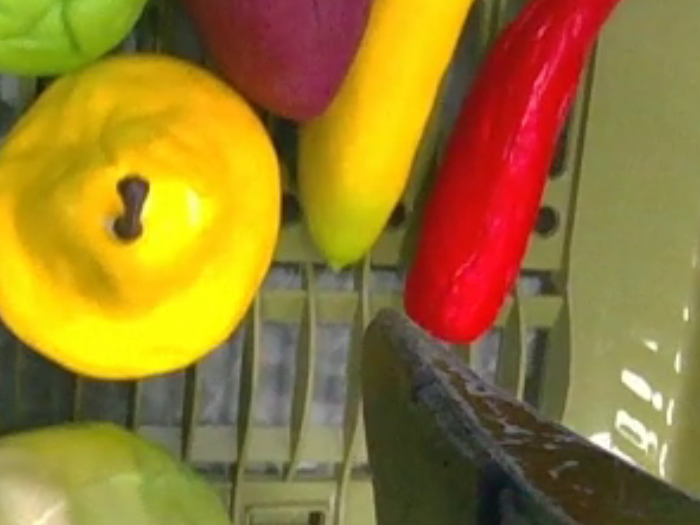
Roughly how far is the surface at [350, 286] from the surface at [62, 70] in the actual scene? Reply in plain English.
Straight-line distance, the surface at [350, 286] to the surface at [62, 70]: 11.4 cm.

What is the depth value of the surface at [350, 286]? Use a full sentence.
The surface at [350, 286] has a depth from the camera of 29.9 cm.

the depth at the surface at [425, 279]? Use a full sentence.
From the lens, the surface at [425, 279] is about 27.9 cm away.

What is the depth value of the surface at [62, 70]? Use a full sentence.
In this image, the depth of the surface at [62, 70] is roughly 21.6 cm.

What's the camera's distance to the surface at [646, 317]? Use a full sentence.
The surface at [646, 317] sits 32.9 cm from the camera.

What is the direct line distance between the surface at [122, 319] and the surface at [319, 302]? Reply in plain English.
Straight-line distance, the surface at [122, 319] to the surface at [319, 302]: 8.8 cm.

